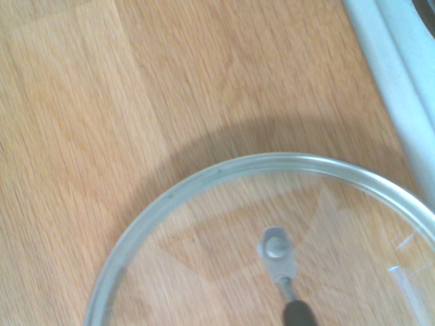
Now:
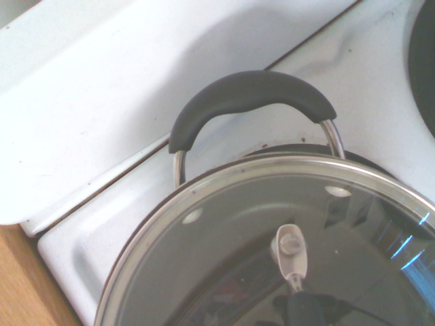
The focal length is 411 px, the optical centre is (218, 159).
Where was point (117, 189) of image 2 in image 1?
out of view
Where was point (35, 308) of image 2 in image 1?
out of view
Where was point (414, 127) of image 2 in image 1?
out of view
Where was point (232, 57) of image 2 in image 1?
out of view
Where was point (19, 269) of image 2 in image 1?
out of view
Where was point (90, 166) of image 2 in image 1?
out of view
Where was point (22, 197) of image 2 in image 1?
out of view
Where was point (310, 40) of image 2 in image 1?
out of view
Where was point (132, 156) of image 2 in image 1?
out of view
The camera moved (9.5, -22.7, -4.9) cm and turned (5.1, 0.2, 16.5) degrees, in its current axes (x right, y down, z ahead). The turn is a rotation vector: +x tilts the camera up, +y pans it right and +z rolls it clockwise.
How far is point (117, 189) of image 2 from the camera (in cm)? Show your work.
Same point in image 1: out of view, so can't triangulate
Depth by eye ≈ 27.9 cm
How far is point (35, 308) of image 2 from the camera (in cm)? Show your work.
Same point in image 1: out of view, so can't triangulate
Depth by eye ≈ 25.9 cm
